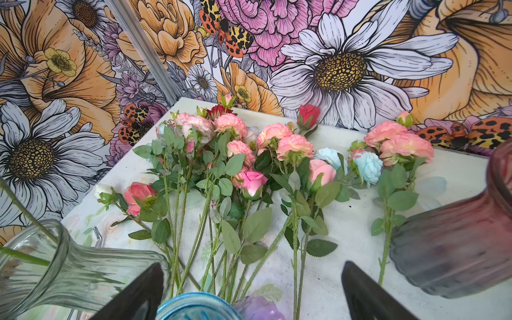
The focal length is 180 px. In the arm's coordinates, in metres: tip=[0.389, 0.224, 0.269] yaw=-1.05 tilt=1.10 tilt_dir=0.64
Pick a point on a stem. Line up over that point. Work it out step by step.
Stem: at (48, 235)
Spot straight below the gripper: (287, 295)
Error right in the picture ≈ -0.261 m
Error up in the picture ≈ 0.047 m
Picture right, in the arm's axes = (cos(yaw), sin(yaw)) = (cos(-1.05), sin(-1.05)) = (0.498, -0.867)
Picture up, in the arm's axes = (-sin(yaw), cos(yaw)) = (0.867, 0.498)
Move = error right × picture right + error up × picture up = -0.261 × (0.498, -0.867) + 0.047 × (0.867, 0.498) = (-0.089, 0.250) m
New position = tip + move = (0.389, 0.224) + (-0.089, 0.250) = (0.300, 0.474) m
Distance to move = √((-0.089)² + 0.250²) = 0.265 m
Lined up before moving (within 0.02 m)? 0.265 ≥ 0.02, so no
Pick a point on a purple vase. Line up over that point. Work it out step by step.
Purple vase: at (450, 251)
Spot straight below the gripper: (287, 295)
Error right in the picture ≈ 0.189 m
Error up in the picture ≈ 0.031 m
Picture right, in the arm's axes = (cos(yaw), sin(yaw)) = (cos(-1.05), sin(-1.05)) = (0.498, -0.867)
Picture up, in the arm's axes = (-sin(yaw), cos(yaw)) = (0.867, 0.498)
Move = error right × picture right + error up × picture up = 0.189 × (0.498, -0.867) + 0.031 × (0.867, 0.498) = (0.121, -0.148) m
New position = tip + move = (0.389, 0.224) + (0.121, -0.148) = (0.510, 0.076) m
Distance to move = √(0.121² + (-0.148)²) = 0.191 m
Lined up before moving (within 0.02 m)? 0.191 ≥ 0.02, so no
